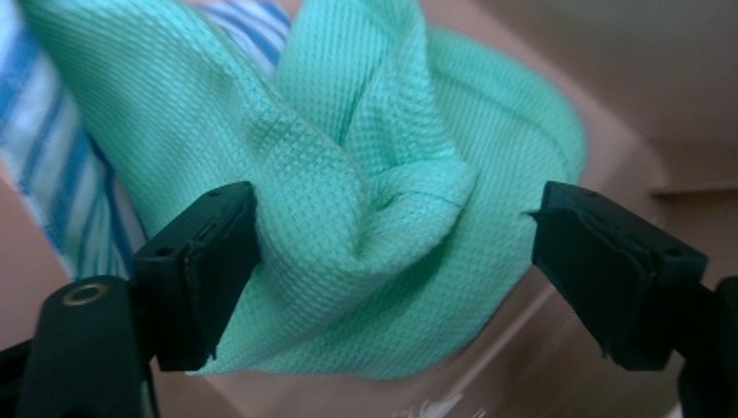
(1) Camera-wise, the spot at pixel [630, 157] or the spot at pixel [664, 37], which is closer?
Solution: spot at pixel [664, 37]
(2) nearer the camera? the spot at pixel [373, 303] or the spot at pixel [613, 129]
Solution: spot at pixel [373, 303]
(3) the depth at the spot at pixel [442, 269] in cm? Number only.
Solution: 11.3
